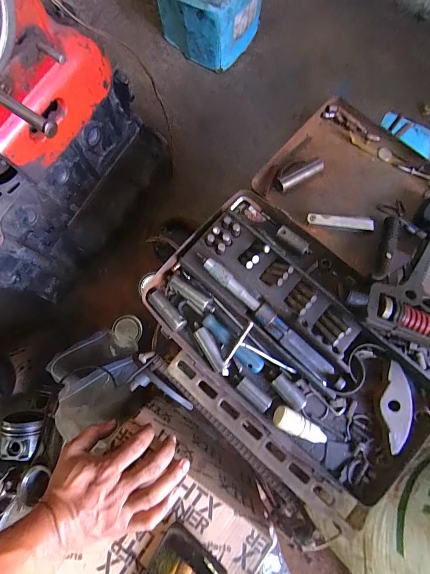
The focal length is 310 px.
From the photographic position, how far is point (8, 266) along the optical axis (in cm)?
60.4

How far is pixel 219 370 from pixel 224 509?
0.515 ft

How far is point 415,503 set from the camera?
0.477 m

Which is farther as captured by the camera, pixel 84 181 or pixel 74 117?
pixel 84 181

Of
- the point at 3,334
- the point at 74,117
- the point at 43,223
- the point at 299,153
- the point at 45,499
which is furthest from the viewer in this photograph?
the point at 3,334

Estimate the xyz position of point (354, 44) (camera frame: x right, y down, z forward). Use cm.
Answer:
(40.4, -70.1, 88.6)

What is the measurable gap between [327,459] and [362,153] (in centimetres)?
41.2

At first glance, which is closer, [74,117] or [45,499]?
[45,499]

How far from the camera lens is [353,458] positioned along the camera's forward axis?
14.27 inches

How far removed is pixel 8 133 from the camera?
0.465 meters

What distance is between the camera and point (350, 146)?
441 millimetres

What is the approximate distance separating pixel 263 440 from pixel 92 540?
213mm

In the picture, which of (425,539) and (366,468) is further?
(425,539)

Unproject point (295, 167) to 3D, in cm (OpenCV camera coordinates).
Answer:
(11.0, -16.3, 41.9)

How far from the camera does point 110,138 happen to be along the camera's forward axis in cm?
70.0

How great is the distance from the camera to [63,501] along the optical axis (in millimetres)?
324

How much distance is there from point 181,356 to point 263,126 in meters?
0.702

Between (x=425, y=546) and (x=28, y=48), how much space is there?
0.869m

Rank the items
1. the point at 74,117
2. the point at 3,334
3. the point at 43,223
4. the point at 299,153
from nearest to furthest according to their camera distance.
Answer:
the point at 299,153 → the point at 74,117 → the point at 43,223 → the point at 3,334

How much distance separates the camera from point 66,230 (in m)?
0.697

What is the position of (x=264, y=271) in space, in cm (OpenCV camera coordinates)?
(6.2, -2.0, 38.5)

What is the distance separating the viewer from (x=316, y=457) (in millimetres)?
364

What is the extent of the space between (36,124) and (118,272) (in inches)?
17.38
